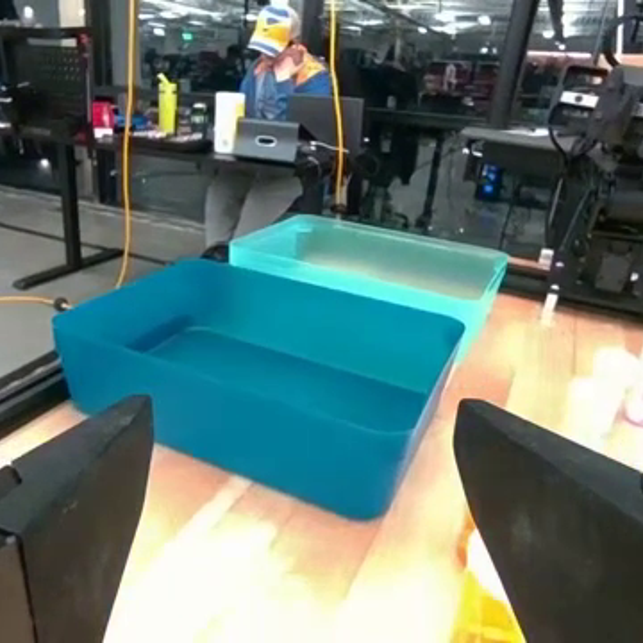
Input: how far ahead along the gripper direction is the teal bin at (288, 368)
[a] 355 mm [b] 741 mm
Output: a
